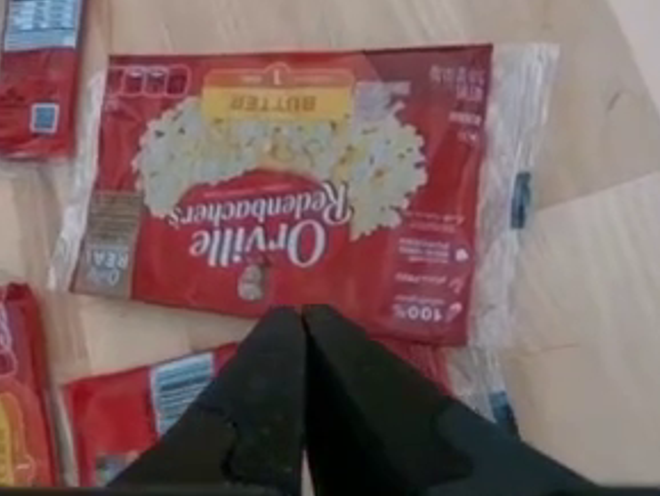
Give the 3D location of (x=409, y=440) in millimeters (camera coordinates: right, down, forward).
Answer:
(7, 17, 68)

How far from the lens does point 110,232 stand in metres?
0.292

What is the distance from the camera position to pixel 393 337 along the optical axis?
263mm

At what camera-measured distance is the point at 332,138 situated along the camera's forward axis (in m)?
0.276

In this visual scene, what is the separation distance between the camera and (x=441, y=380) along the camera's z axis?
0.259m

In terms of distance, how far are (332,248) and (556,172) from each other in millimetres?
81

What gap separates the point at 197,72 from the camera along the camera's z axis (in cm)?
29.5

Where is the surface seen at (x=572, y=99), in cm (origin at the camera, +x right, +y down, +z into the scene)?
(8.3, -5.2, 26.9)

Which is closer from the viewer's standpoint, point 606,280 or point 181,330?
point 606,280

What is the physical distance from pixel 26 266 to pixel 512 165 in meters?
0.209

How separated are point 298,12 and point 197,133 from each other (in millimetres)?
66

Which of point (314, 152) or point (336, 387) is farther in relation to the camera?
point (314, 152)

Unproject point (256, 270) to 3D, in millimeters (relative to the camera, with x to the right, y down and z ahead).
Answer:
(-28, 8, 277)

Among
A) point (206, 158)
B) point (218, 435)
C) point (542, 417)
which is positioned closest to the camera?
point (218, 435)

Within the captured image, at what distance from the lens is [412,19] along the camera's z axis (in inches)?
11.28

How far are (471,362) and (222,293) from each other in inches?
3.63

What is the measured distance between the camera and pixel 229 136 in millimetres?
286

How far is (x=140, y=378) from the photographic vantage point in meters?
0.288

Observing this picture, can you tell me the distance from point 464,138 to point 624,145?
2.04 inches

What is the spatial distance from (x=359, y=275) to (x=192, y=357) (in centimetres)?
7.3

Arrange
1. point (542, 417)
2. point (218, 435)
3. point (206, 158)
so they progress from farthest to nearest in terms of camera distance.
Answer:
point (206, 158) → point (542, 417) → point (218, 435)

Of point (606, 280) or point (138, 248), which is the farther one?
point (138, 248)

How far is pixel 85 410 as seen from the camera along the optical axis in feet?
0.959
